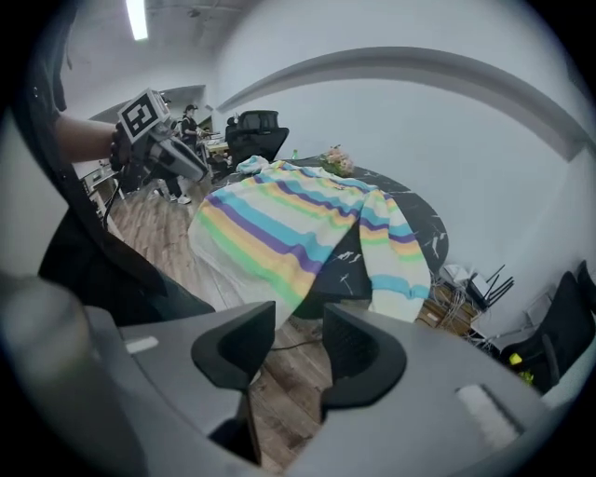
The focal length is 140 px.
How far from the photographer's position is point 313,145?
3.873ft

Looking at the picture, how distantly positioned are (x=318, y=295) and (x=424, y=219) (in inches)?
15.78

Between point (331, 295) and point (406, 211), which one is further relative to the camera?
point (406, 211)

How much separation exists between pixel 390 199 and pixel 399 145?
0.683 meters

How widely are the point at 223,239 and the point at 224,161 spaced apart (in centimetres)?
131.6

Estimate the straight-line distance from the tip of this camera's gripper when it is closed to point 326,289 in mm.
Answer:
84

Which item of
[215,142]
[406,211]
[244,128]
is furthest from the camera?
[215,142]

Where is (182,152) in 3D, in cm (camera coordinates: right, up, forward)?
(-25.0, 17.3, 21.8)

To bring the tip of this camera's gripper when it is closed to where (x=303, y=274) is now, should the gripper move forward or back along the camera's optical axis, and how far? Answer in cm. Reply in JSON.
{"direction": "forward", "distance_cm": 7.5}

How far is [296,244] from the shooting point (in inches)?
8.74

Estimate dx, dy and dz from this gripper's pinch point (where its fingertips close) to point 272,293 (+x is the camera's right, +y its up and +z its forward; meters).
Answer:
(-0.031, -0.023, 0.063)

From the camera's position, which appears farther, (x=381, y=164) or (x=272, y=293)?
(x=381, y=164)

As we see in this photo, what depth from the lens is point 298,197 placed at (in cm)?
35.4

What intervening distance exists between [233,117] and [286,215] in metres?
2.931

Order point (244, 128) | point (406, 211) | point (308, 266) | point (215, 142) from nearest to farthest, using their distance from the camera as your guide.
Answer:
point (308, 266) < point (406, 211) < point (244, 128) < point (215, 142)

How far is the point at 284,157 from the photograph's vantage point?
5.054 ft

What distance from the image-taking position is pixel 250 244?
0.741 feet

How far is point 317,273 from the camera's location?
18.9cm

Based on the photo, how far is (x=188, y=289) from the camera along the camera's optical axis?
82.6 cm

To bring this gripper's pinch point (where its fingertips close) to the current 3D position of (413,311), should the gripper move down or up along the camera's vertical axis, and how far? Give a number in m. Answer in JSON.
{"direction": "down", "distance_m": 0.052}

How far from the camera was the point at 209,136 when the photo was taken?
236.2cm

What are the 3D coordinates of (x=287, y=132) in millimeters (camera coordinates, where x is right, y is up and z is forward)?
(-125, 870, 1043)

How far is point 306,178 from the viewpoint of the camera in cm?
46.2

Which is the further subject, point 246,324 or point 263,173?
point 263,173

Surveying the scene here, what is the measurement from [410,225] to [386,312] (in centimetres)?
26.3

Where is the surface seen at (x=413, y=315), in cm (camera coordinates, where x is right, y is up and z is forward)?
(15.4, -11.1, 14.7)

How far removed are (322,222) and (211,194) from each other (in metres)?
0.297
